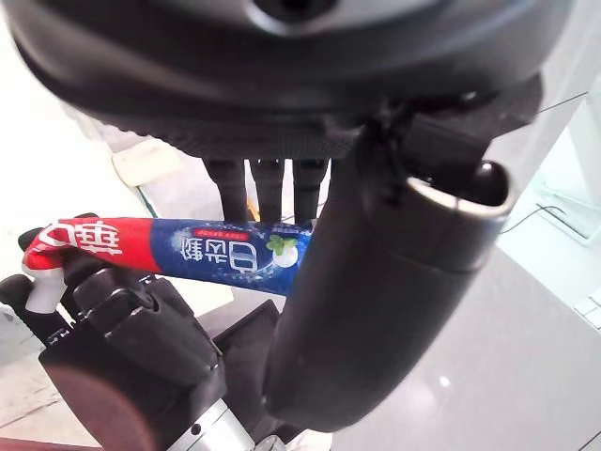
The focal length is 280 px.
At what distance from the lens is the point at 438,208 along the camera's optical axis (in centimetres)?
4.9

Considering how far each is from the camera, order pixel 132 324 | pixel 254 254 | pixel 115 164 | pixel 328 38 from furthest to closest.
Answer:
pixel 115 164, pixel 132 324, pixel 254 254, pixel 328 38

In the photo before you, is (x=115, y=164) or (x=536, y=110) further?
(x=115, y=164)

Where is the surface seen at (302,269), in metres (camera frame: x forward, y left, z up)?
(0.073, 0.000, -0.009)

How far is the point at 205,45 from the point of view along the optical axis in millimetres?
41

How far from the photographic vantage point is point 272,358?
0.299 ft

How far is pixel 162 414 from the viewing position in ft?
0.532

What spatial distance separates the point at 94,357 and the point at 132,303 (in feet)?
0.159

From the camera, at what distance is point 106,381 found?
6.44 inches

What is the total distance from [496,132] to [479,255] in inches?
0.86

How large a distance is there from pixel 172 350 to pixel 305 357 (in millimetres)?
119

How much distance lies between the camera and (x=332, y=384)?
0.077 meters

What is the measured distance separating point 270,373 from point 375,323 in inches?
1.93

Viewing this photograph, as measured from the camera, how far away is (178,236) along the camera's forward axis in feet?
0.410

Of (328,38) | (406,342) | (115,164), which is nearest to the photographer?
(328,38)

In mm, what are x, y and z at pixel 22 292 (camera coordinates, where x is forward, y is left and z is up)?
(174, 175, -36)

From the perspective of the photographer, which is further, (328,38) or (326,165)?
(326,165)

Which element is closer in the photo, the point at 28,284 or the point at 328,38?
the point at 328,38

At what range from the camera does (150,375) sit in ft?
0.537

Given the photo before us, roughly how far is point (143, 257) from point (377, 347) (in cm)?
12.0

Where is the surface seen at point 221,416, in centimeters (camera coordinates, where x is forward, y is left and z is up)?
(17.1, 4.9, -11.0)

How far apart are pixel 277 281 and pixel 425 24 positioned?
9.2 centimetres

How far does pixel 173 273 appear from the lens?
0.447ft
